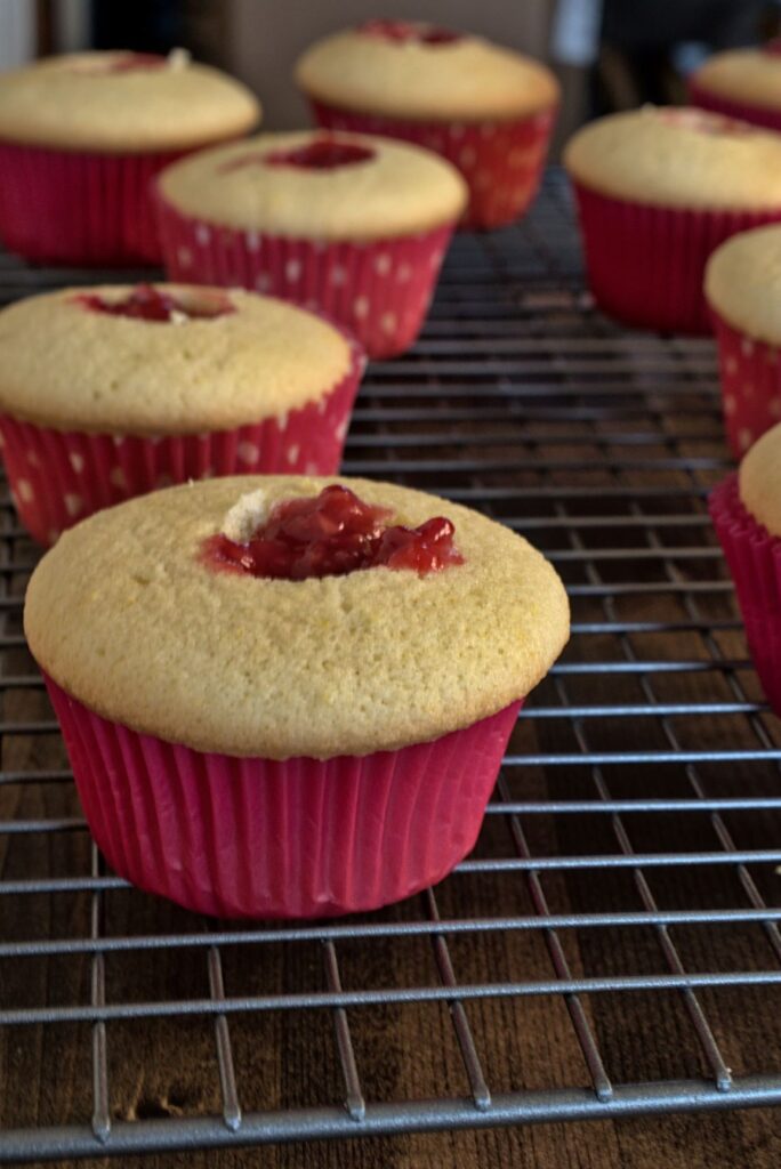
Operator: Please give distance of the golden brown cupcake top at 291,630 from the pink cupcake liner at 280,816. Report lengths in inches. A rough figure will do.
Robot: 1 in
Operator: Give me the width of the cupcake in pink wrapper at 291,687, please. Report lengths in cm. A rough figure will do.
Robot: 7 cm
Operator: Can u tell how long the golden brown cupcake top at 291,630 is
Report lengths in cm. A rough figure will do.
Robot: 7 cm
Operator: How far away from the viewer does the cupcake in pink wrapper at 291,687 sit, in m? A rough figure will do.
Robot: 0.31 m
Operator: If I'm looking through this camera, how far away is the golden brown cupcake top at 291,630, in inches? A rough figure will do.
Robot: 12 in
